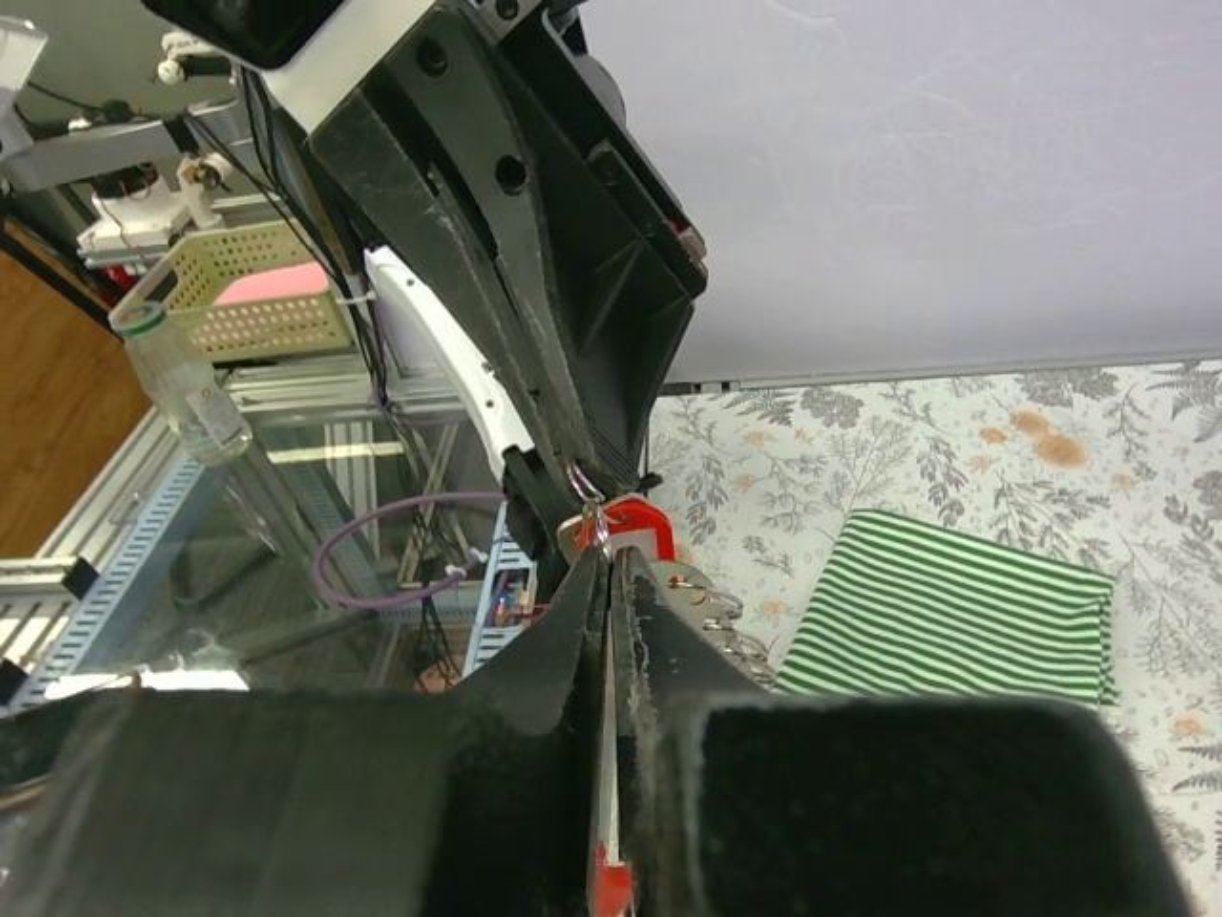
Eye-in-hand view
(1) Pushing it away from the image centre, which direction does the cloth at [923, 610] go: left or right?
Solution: right
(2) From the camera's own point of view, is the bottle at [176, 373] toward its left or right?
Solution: left
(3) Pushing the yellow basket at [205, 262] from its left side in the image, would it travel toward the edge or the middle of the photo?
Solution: the middle
